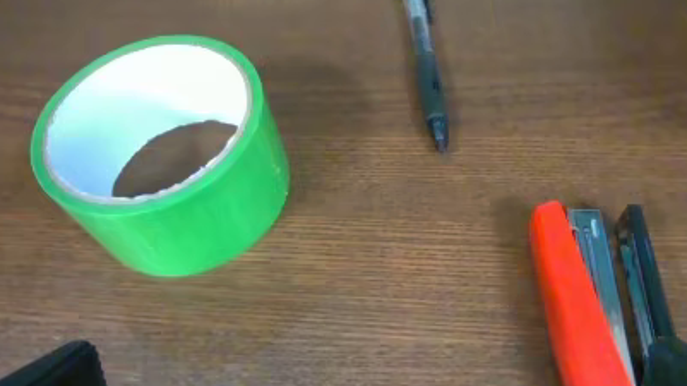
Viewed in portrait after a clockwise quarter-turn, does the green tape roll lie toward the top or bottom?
Top
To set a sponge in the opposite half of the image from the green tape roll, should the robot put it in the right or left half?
Right
